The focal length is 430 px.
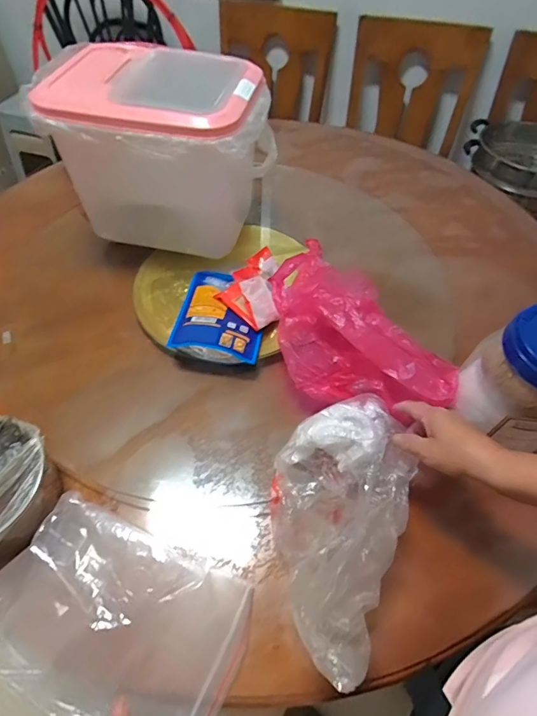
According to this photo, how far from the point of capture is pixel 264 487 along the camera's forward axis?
573mm

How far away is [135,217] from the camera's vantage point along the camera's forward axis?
2.327 feet

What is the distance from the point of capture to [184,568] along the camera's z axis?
0.482m

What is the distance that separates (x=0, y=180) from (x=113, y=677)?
186.8cm

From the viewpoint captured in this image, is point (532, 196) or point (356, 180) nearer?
point (356, 180)

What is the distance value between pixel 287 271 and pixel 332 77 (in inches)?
41.68

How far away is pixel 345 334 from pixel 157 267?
37.7 centimetres

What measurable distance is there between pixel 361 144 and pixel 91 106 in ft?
2.211

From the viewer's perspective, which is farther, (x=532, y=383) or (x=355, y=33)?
(x=355, y=33)

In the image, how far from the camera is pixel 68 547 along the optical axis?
48.7 centimetres

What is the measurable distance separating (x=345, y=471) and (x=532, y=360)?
0.235 m

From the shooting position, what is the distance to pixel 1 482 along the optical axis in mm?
480

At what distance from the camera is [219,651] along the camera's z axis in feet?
1.505

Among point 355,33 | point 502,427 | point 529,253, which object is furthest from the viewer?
point 355,33

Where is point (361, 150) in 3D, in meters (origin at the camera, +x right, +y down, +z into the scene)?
(0.221, -0.495, 1.028)

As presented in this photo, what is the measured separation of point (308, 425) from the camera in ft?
1.715

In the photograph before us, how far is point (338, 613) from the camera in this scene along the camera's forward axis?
1.355 feet

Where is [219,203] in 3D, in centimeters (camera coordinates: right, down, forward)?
(-7.7, -24.0, 67.0)

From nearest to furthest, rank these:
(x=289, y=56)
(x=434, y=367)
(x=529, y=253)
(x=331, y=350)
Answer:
(x=434, y=367), (x=331, y=350), (x=529, y=253), (x=289, y=56)

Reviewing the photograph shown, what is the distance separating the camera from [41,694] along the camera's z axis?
0.437 meters

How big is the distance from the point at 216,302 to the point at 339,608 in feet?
1.474

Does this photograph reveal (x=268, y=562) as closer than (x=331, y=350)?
Yes

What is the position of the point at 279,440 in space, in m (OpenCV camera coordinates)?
(0.016, 0.117, 0.613)
